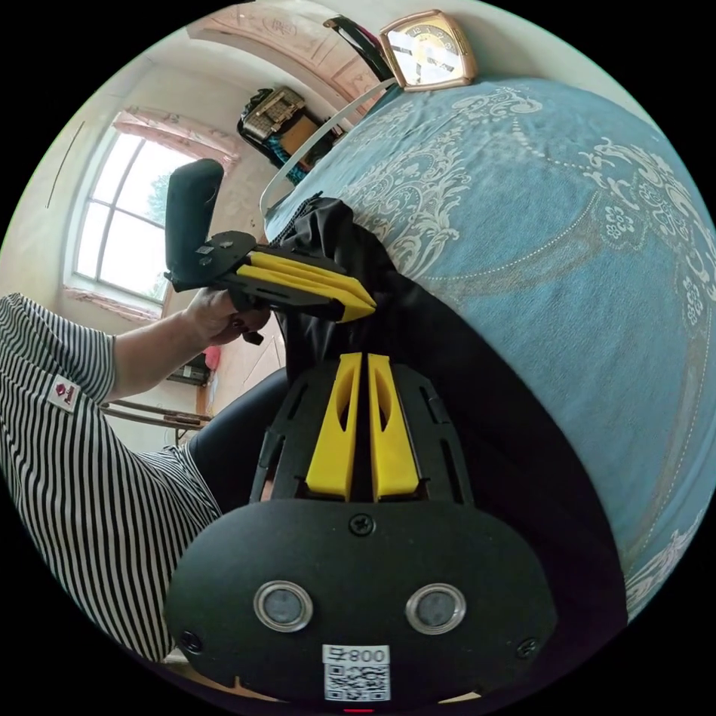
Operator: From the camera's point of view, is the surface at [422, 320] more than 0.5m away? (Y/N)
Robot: N
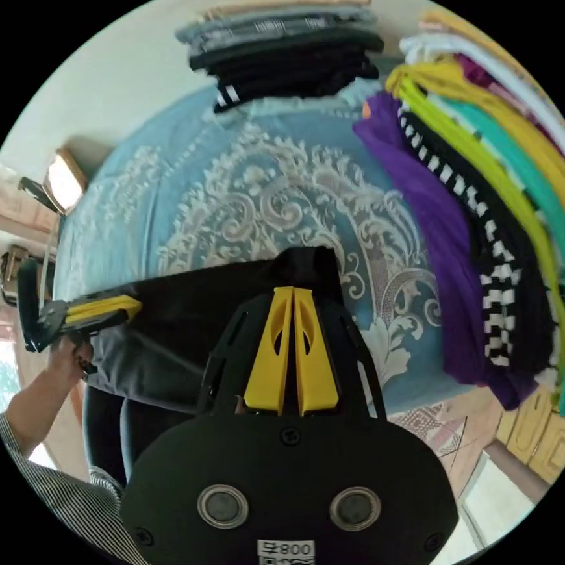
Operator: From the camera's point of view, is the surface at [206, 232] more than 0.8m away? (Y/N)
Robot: N
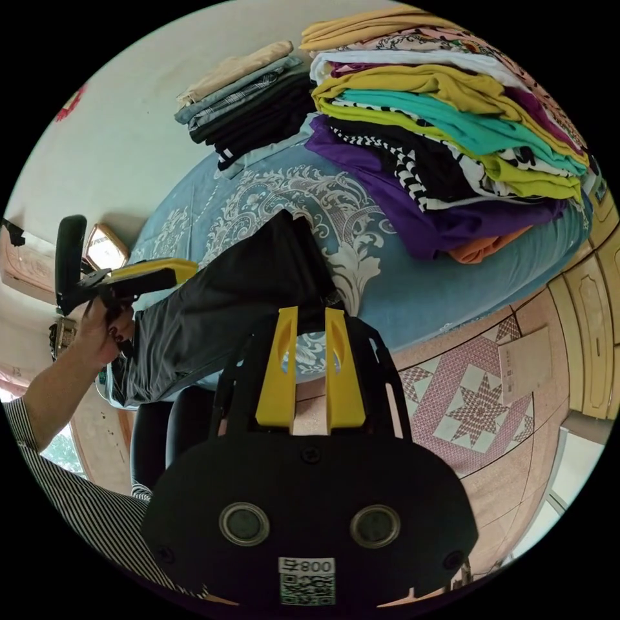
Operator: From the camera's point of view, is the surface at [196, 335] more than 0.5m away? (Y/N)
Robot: N
